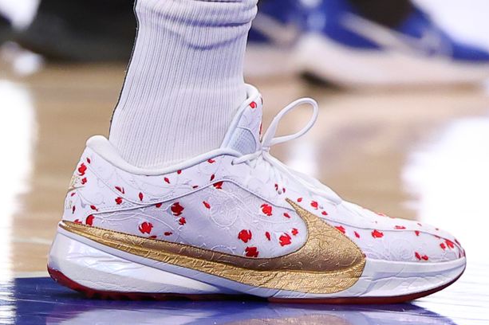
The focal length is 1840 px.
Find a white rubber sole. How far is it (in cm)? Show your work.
Position in the image: (188, 282)
Edges: (48, 266), (456, 279)
Span in pixels = sqrt((456 - 48)**2 + (279 - 266)**2) = 408 px
Real span ~ 31.0 cm
Distance from the camera = focal length * real span / span in pixels = 1840 * 31.0 / 408 = 139.8 cm
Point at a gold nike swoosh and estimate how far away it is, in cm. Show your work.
Position in the image: (268, 273)
Edges: (60, 225), (364, 266)
Span in pixels = sqrt((364 - 60)**2 + (266 - 225)**2) = 307 px
Real span ~ 23.6 cm
Distance from the camera = focal length * real span / span in pixels = 1840 * 23.6 / 307 = 141.4 cm
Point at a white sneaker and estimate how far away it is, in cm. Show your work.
Position in the image: (239, 229)
Edges: (64, 210), (463, 252)
Span in pixels = sqrt((463 - 64)**2 + (252 - 210)**2) = 401 px
Real span ~ 30.6 cm
Distance from the camera = focal length * real span / span in pixels = 1840 * 30.6 / 401 = 140.4 cm
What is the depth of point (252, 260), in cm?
141.0
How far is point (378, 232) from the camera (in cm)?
144.6
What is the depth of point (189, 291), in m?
1.40
